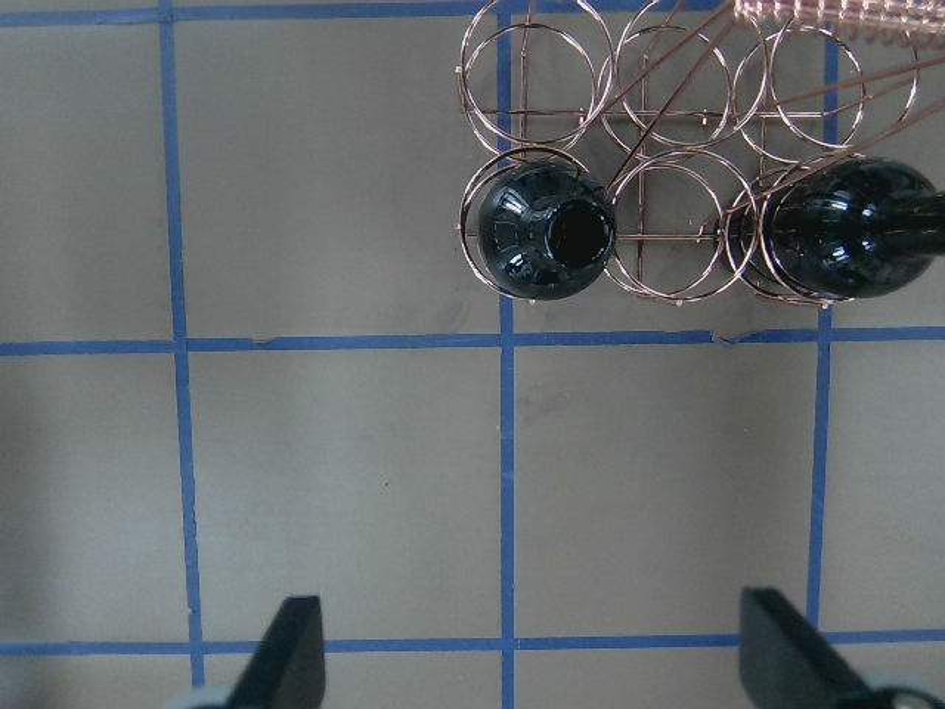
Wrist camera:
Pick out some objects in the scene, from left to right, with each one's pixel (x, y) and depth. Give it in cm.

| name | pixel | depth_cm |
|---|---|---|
| dark glass bottle | [547, 231] | 24.9 |
| copper wire bottle rack | [690, 120] | 48.8 |
| dark glass bottle | [857, 228] | 32.9 |

